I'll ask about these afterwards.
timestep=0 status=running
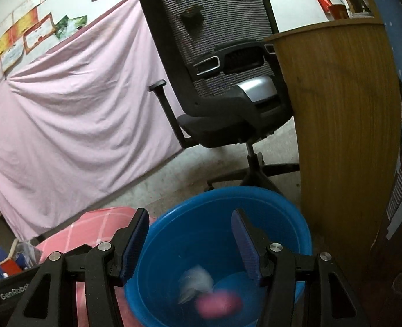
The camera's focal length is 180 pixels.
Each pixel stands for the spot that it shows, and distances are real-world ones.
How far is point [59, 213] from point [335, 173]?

Approx. 155.7 cm

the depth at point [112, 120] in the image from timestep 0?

Approx. 95.3 cm

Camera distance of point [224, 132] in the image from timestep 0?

Approx. 54.0 cm

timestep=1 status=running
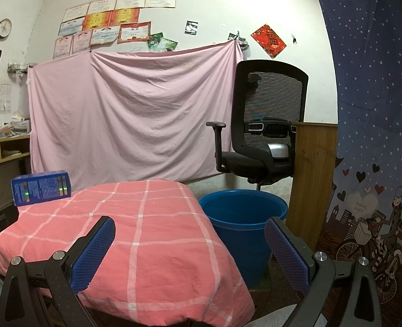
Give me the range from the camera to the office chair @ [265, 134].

Approx. 82.0 cm

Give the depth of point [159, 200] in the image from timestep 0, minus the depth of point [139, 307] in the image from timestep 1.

108.9 cm

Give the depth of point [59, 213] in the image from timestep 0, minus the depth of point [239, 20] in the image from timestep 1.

-33.5 cm

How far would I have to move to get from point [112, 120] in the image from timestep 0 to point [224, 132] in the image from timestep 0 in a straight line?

Approx. 74.7 cm

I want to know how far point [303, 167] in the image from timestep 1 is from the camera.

Approx. 74.7 cm

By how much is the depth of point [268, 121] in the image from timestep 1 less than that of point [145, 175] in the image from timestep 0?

35.6 cm

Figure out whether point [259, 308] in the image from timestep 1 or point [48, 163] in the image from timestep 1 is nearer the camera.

Point [259, 308] in the image from timestep 1

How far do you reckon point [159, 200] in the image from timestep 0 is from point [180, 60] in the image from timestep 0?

Approx. 98.5 cm

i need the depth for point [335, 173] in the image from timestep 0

Approx. 42.6 cm

